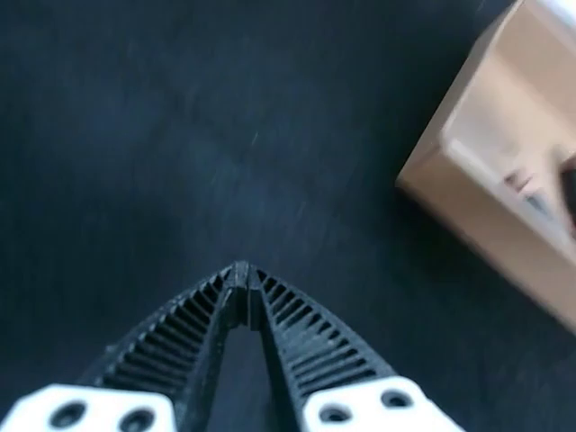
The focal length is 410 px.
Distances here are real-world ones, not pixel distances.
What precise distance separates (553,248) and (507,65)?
15.4cm

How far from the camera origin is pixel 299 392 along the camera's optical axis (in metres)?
0.080

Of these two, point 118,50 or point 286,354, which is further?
point 118,50

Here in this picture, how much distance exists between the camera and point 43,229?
0.153m

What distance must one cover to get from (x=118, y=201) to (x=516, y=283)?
205 millimetres

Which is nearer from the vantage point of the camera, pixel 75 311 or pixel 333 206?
pixel 75 311

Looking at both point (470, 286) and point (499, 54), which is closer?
point (470, 286)

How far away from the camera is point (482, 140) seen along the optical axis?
0.256 m

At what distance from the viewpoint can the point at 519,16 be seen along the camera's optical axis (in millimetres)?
263

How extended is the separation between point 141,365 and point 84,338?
0.240ft

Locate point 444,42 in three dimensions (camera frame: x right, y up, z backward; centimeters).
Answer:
(10.9, 11.9, -28.2)

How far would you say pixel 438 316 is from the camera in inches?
7.71

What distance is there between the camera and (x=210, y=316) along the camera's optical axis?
0.334 ft

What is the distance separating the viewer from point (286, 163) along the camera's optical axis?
20.2 centimetres

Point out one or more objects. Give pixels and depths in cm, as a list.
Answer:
- black table (136, 135): 18.0 cm

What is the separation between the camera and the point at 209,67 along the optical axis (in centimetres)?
20.9

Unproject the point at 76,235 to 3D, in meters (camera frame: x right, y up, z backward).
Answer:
(-0.080, -0.008, -0.156)

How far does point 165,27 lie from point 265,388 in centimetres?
18.0
